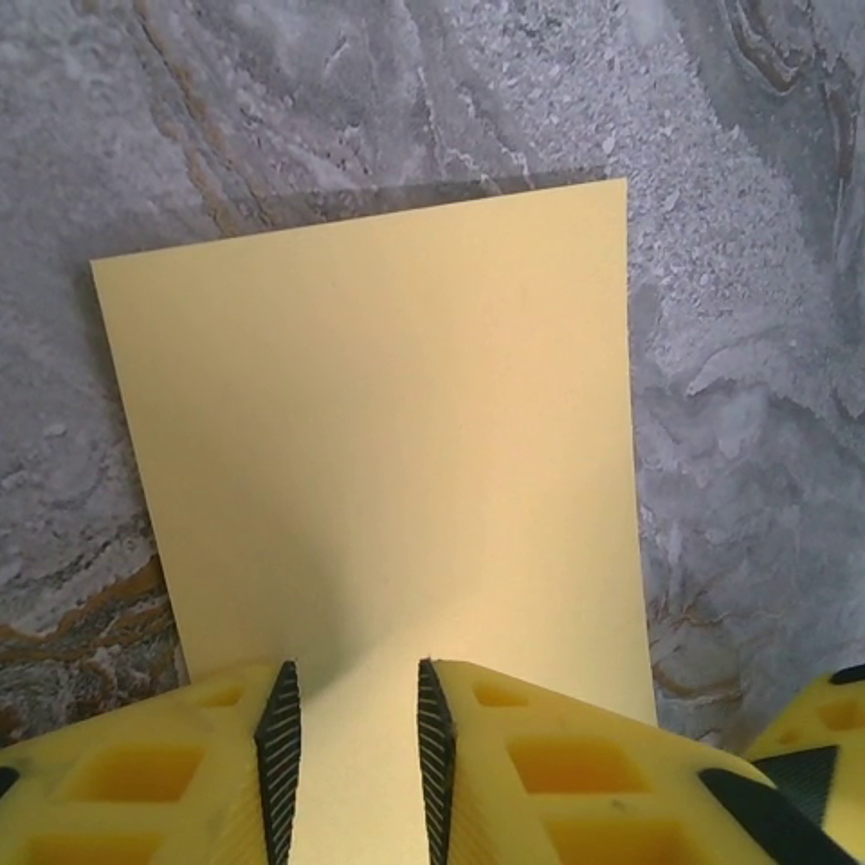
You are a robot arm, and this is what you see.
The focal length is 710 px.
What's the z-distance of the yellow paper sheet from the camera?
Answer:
0.099 m
